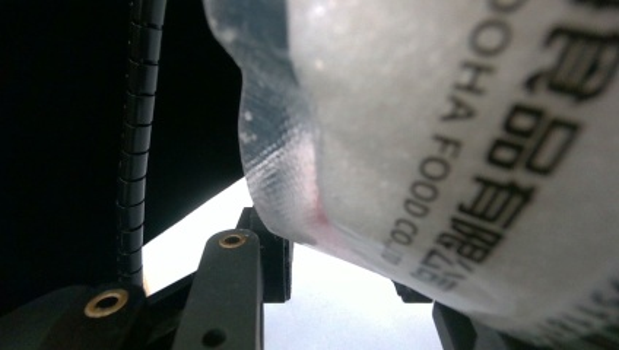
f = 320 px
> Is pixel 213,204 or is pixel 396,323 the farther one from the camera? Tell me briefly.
My answer is pixel 213,204.
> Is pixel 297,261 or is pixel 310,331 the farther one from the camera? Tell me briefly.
My answer is pixel 297,261.
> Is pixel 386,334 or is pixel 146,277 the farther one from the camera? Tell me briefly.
My answer is pixel 146,277.
